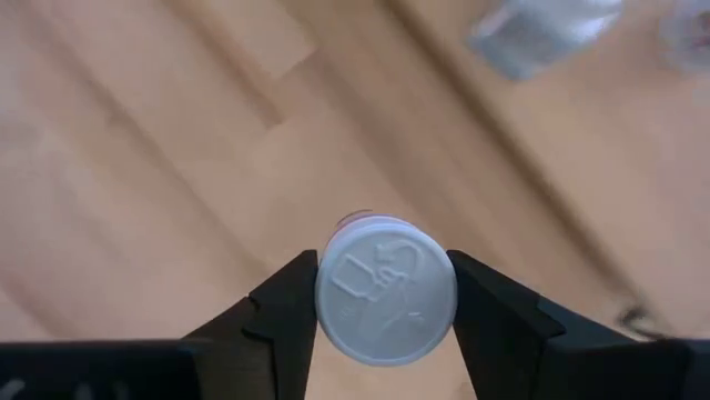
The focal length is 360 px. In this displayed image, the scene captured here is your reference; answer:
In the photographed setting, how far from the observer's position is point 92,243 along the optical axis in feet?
0.821

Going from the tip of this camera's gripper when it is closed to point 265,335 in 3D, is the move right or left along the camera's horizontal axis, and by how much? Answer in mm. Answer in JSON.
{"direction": "left", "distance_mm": 25}

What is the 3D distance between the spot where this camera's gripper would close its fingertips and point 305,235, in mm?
163

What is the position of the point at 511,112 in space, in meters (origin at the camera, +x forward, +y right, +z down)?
(0.238, 0.105, -0.059)

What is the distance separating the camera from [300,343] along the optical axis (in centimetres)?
7.8

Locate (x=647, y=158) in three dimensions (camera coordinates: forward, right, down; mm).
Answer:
(247, 204, -30)

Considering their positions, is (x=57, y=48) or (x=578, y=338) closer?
(x=578, y=338)

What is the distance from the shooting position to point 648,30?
0.246m

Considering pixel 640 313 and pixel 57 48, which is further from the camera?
pixel 640 313

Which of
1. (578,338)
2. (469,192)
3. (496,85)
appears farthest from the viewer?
(469,192)

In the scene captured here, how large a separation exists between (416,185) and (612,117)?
0.462 ft

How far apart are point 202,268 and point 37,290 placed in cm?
11.2

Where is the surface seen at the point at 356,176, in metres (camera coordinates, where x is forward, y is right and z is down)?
(0.270, 0.003, -0.019)

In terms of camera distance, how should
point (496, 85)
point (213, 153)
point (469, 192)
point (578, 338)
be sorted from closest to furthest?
1. point (578, 338)
2. point (496, 85)
3. point (213, 153)
4. point (469, 192)

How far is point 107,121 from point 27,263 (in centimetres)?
11.2

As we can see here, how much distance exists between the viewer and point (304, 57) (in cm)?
26.6

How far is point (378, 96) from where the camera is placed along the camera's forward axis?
0.272 metres

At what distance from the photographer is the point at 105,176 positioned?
9.90 inches

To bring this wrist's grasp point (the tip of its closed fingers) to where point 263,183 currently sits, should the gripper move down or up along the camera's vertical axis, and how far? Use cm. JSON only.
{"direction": "up", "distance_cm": 3.2}

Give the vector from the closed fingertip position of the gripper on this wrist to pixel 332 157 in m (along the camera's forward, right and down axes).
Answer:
(0.159, -0.026, -0.052)

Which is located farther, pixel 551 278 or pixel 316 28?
pixel 551 278

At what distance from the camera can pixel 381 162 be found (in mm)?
272

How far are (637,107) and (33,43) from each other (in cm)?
41.9

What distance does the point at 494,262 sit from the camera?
28.2 cm

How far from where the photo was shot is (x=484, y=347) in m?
0.082

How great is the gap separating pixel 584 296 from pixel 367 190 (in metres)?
0.198

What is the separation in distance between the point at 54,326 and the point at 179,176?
0.438 ft
